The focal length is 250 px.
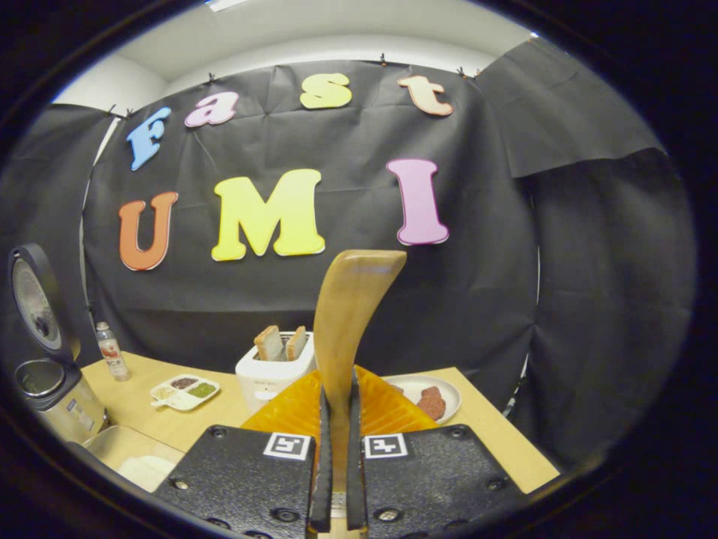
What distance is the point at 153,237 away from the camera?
0.580m

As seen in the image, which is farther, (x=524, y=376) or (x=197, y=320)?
(x=524, y=376)

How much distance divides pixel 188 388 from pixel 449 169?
1.032m

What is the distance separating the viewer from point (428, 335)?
69.3 cm

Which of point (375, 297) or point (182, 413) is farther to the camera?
point (182, 413)

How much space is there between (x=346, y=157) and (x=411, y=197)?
9.87 inches

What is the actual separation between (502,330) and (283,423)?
834 millimetres

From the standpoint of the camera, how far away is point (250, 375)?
305 mm

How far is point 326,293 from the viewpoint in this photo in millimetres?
91

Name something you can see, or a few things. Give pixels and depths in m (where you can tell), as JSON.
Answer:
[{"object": "wooden spoon", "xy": [348, 314], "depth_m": 0.092}, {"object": "small divided dish", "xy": [185, 391], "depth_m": 0.387}, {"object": "white toaster", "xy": [273, 369], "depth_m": 0.320}, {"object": "clear rice container", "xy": [138, 463]}, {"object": "bottle", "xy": [110, 350]}]

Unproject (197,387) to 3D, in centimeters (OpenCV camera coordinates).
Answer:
(-38.6, 32.6, 41.6)

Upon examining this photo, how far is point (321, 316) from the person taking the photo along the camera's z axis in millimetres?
94

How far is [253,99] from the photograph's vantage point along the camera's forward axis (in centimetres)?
65.9

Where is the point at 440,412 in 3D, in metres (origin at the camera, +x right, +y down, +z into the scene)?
(0.164, 0.305, 0.364)

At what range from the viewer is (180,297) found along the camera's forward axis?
0.593 meters

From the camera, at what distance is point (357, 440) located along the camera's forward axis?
6.6 centimetres

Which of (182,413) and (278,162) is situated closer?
(182,413)

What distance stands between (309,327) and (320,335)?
587mm
